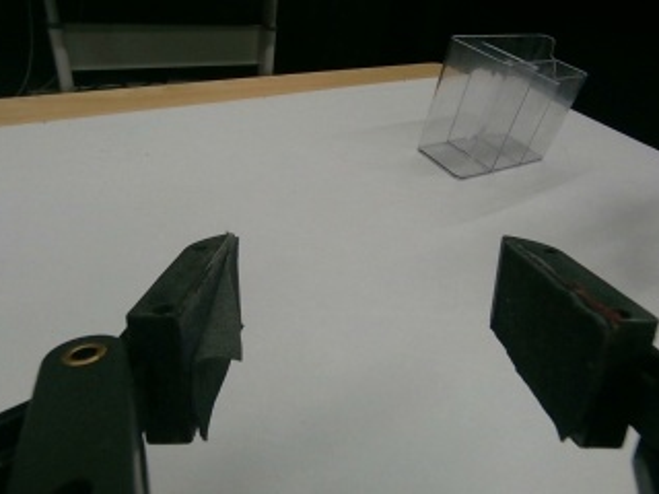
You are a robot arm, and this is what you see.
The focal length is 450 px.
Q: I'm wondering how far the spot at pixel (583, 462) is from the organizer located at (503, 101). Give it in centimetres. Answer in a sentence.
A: Taking depth into account, the organizer located at (503, 101) and the spot at pixel (583, 462) are 26 cm apart.
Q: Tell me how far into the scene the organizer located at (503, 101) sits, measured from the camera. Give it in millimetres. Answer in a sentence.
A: The camera is separated from the organizer located at (503, 101) by 351 mm.
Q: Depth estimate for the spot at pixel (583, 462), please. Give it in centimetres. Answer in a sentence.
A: In this image, the depth of the spot at pixel (583, 462) is roughly 20 cm.
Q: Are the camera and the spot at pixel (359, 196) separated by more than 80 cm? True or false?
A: false
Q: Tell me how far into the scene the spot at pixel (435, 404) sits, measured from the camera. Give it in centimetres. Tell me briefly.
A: The spot at pixel (435, 404) sits 21 cm from the camera.
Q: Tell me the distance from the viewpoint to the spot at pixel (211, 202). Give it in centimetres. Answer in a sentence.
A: In camera coordinates, the spot at pixel (211, 202) has a depth of 30 cm.
